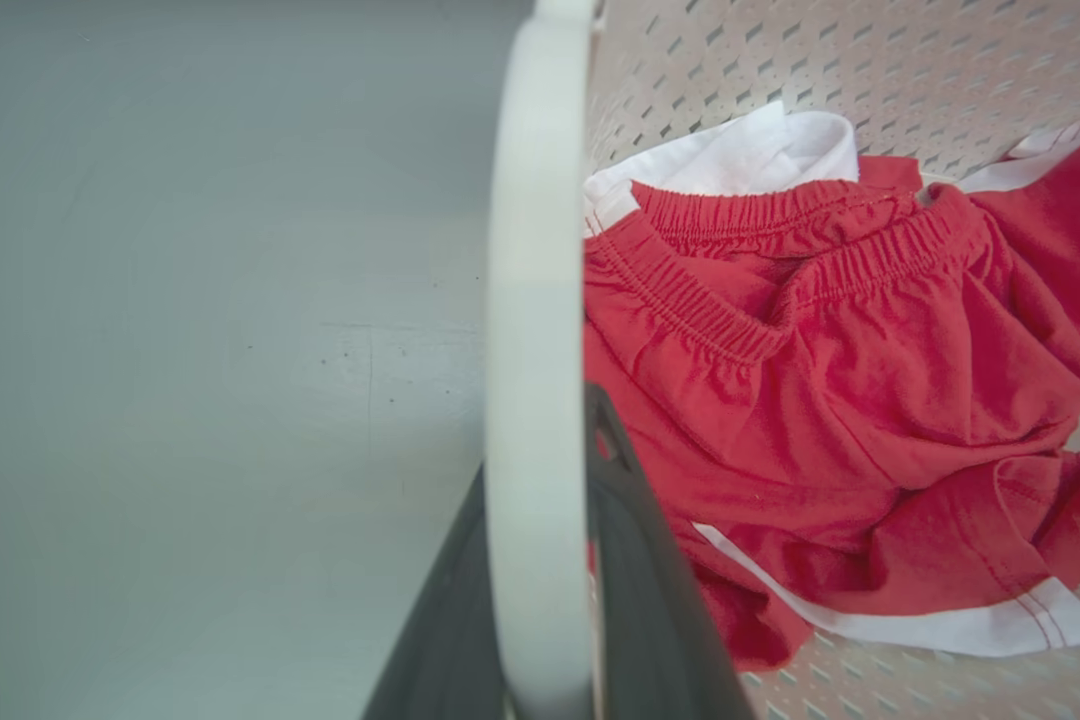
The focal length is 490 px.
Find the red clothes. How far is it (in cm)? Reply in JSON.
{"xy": [847, 400], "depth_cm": 16.0}
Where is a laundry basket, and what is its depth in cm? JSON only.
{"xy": [917, 60], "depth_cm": 15.7}
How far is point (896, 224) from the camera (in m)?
0.15
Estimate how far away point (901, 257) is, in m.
0.15
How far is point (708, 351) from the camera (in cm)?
14.7
